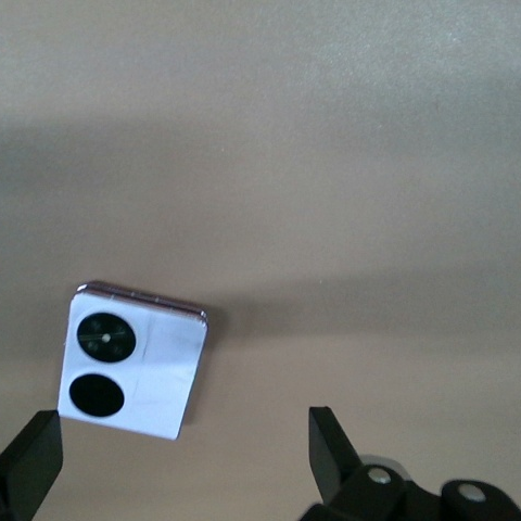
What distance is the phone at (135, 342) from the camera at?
22.3 centimetres.
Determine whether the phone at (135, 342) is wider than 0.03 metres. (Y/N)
Y.
